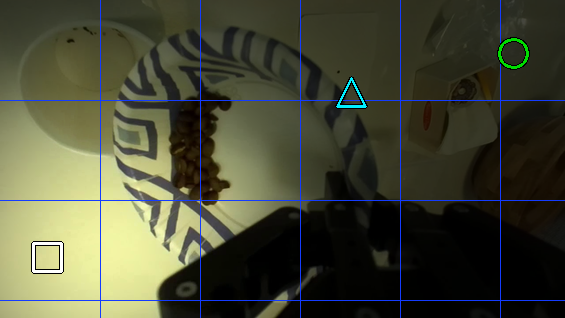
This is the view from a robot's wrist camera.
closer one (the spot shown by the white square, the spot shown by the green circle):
The spot shown by the white square
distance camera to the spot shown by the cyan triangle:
46.2 cm
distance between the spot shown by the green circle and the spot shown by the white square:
67.6 cm
